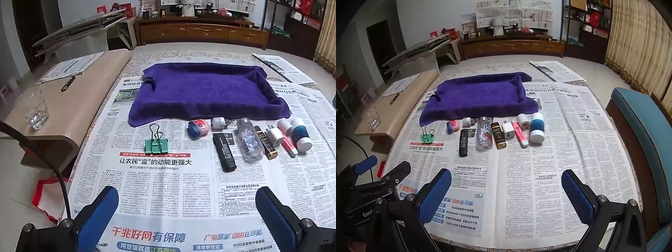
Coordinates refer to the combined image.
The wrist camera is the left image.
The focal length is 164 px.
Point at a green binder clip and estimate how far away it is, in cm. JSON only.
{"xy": [156, 142], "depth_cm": 29.5}
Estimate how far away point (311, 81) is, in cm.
52.6
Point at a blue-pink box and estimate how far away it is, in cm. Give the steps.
Position in the image: (197, 129)
Opposite edges: (187, 131), (208, 126)
Apparent size = sqrt((208 - 187)**2 + (131 - 126)**2) = 22 px
Real size ~ 4.3 cm
Distance from the camera = focal length * real size / apparent size = 164 * 4.3 / 22 = 32.1 cm
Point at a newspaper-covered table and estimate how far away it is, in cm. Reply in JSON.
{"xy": [163, 196], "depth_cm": 24.7}
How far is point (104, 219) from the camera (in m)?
0.08
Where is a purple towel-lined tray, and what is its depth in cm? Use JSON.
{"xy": [206, 89], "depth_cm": 42.4}
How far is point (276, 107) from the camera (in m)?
0.34
